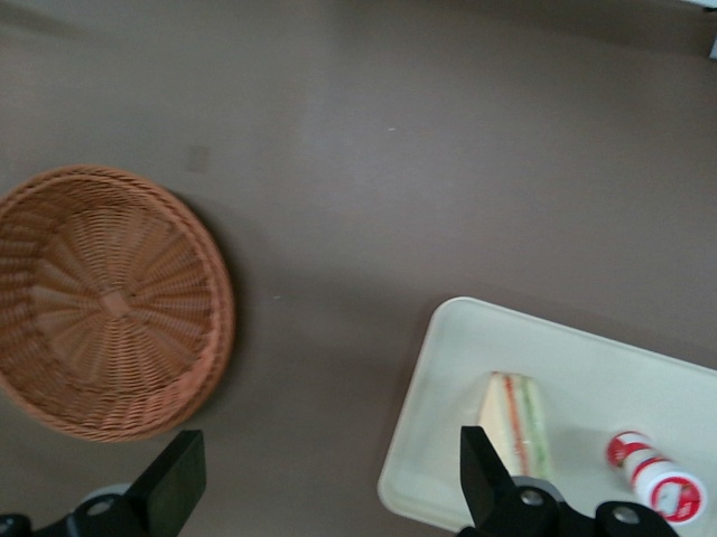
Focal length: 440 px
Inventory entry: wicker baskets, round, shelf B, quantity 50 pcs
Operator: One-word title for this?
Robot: Tabletop
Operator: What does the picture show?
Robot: It shows a gripper above a grey-brown surface with an empty wicker basket and a pale tray holding a sandwich wedge and a red-and-white cylindrical item.
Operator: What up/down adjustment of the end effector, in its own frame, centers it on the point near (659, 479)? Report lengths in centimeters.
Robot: Nudge it 17.2 centimetres down.
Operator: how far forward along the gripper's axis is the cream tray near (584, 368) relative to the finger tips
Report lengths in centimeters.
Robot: Something like 29.5 centimetres.
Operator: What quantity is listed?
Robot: The listed quantity is 50 pcs.
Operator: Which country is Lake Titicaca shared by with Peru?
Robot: Bolivia
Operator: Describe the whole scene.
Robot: A round woven basket sits empty on a plain grey-brown surface at the left. At the lower right, a pale tray holds a sandwich wedge and a small red-and-white cylindrical item. Black gripper fingers reach in from the bottom edge.
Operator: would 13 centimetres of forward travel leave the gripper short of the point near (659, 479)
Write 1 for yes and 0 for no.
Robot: 1
